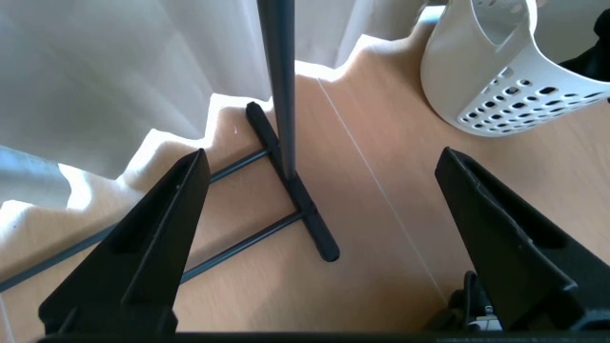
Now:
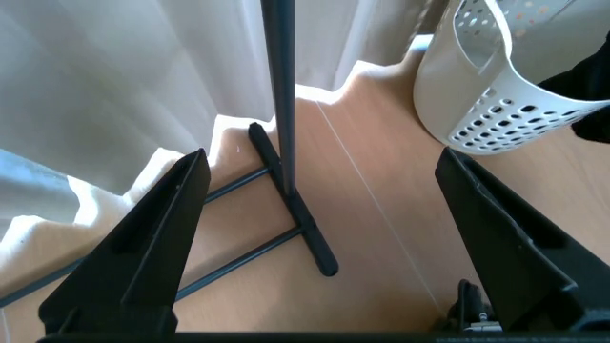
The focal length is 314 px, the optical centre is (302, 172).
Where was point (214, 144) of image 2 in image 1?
[210, 125]
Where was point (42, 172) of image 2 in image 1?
[28, 158]
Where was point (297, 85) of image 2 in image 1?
[297, 62]
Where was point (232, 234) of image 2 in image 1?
[230, 219]
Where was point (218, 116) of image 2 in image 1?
[213, 95]
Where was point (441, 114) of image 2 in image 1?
[451, 94]
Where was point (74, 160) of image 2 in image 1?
[61, 146]
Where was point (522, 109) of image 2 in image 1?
[541, 90]
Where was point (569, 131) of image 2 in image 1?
[586, 113]
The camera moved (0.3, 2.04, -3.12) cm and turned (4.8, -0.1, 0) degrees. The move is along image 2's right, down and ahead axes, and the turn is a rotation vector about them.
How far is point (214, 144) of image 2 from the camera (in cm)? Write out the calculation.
In image 1: (210, 125)
Lens distortion: small
With the camera's turn undone = (210, 125) rotated by (-4.8, 0.1, 0) degrees = (211, 152)
Parallax in y = 152 - 144 = 8 px, too small to triangulate
Depth by eye ~ 79.9 cm
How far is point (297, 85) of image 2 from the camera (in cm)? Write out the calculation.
In image 1: (297, 62)
Lens distortion: small
With the camera's turn undone = (297, 62) rotated by (-4.8, 0.1, 0) degrees = (298, 91)
Parallax in y = 91 - 85 = 6 px, too small to triangulate
Depth by eye ~ 82.8 cm
